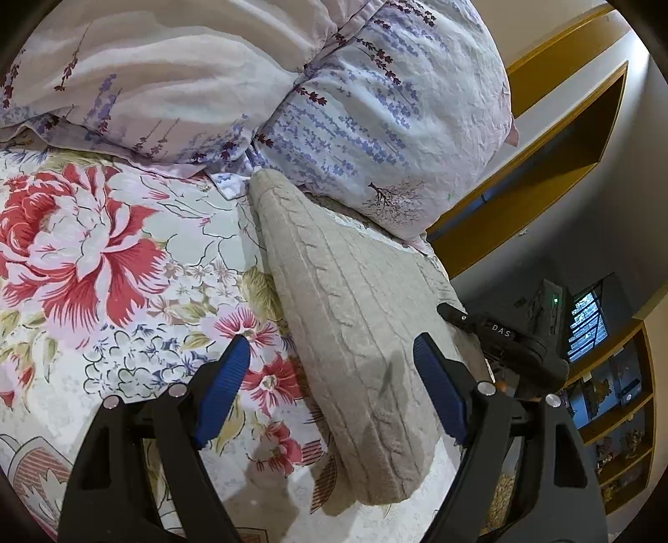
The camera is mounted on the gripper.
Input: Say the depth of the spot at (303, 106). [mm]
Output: 216
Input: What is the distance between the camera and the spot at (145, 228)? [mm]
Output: 124
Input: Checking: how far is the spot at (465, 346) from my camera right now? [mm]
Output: 266
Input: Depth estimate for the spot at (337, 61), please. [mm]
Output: 195
